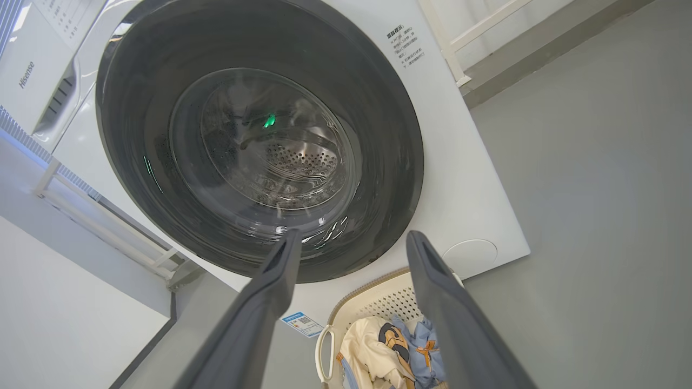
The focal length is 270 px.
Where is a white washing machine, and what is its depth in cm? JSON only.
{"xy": [258, 118], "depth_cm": 41.1}
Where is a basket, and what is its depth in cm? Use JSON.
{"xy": [383, 299], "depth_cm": 55.4}
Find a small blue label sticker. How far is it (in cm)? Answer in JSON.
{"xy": [296, 320], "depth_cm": 64.9}
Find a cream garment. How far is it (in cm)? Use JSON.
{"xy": [378, 371], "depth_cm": 43.7}
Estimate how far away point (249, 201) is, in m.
0.505
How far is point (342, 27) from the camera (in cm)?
26.9
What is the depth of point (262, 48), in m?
0.303
